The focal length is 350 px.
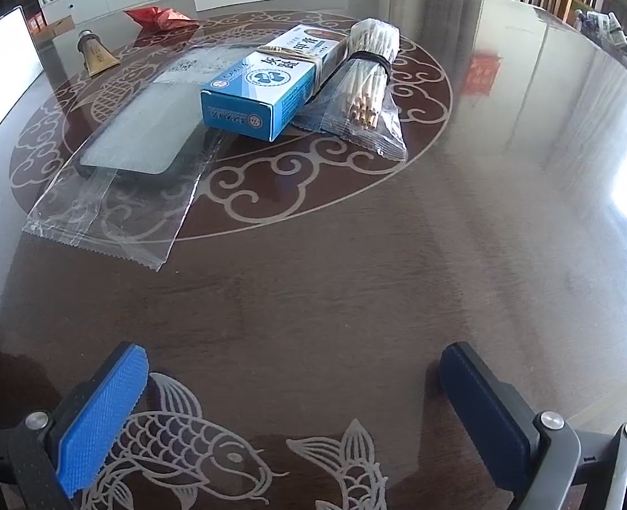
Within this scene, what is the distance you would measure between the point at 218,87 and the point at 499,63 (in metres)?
0.272

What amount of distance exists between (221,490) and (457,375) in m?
0.083

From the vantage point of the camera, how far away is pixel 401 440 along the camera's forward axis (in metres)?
0.101

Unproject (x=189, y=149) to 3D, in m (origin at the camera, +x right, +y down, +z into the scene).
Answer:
(-0.064, -0.055, 0.166)

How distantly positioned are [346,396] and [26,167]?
25.7 centimetres

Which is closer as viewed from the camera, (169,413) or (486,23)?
(169,413)

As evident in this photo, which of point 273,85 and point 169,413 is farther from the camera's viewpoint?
point 273,85

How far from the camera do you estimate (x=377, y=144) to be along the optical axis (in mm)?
179

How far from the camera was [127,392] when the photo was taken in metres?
0.091

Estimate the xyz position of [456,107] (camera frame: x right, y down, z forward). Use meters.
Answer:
(0.099, -0.099, 0.208)

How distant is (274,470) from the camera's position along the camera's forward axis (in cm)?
9.6

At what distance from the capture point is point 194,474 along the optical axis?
0.306ft

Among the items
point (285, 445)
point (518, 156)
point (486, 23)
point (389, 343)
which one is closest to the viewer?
point (285, 445)

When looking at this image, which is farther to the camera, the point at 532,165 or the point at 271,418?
the point at 532,165

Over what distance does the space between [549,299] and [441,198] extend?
0.232 feet

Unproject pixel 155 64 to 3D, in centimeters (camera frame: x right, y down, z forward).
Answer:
(-14.0, -17.2, 25.7)

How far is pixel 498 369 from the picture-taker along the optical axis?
11.3 cm

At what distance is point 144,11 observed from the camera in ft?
1.013

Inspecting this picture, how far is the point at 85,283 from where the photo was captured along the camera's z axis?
0.133 metres

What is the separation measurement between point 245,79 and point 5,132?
267 mm

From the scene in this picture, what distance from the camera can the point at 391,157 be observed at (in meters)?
0.176

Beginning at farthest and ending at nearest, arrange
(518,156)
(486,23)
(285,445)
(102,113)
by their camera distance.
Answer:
1. (486,23)
2. (102,113)
3. (518,156)
4. (285,445)

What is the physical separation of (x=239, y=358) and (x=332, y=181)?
0.306 ft
